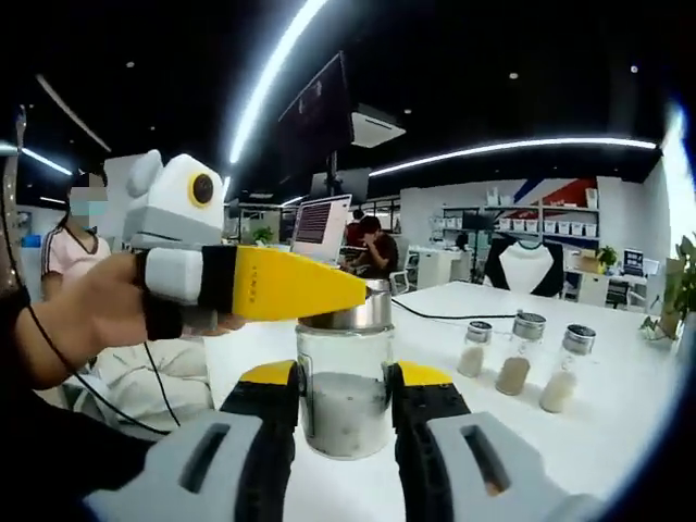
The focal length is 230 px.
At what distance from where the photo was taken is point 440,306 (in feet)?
2.311

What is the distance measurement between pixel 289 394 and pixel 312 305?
3.7 cm

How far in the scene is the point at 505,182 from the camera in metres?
4.109

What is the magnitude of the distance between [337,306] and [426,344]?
439 mm

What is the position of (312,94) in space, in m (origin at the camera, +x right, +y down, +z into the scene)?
(-0.116, -0.601, 0.665)

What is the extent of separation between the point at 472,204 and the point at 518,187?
1276 millimetres

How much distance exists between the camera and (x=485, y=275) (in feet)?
3.442

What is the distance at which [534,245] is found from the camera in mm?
890

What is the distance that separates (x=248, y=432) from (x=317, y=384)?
0.043 meters

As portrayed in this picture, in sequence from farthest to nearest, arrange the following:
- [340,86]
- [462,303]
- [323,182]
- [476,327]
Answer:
1. [323,182]
2. [462,303]
3. [340,86]
4. [476,327]

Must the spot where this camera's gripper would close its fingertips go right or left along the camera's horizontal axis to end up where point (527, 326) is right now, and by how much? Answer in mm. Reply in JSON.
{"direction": "right", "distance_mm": 239}

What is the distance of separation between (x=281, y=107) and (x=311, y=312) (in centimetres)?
322.8

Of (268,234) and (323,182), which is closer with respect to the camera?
(323,182)

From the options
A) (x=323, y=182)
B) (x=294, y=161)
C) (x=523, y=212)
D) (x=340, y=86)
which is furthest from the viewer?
(x=523, y=212)

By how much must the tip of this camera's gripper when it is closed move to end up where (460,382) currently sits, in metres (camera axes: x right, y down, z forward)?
(0.174, 0.141, 0.168)

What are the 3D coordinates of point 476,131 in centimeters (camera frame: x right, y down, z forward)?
(210.2, -205.6, 277.8)

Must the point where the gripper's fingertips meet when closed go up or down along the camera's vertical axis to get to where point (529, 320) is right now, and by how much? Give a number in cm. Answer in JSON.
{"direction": "down", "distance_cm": 2.9}

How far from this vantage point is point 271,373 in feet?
0.282

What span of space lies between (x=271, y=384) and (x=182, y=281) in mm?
53

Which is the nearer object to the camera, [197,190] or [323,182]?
[197,190]

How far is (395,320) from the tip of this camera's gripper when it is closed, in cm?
49.3

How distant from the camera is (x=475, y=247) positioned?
3.334m

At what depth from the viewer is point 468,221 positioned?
3368 mm

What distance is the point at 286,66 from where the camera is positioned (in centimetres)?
165.8

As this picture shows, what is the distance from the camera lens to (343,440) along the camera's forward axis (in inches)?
3.31

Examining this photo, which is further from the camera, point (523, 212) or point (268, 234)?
point (523, 212)

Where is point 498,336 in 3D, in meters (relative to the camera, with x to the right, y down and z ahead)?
(0.372, 0.186, 0.441)
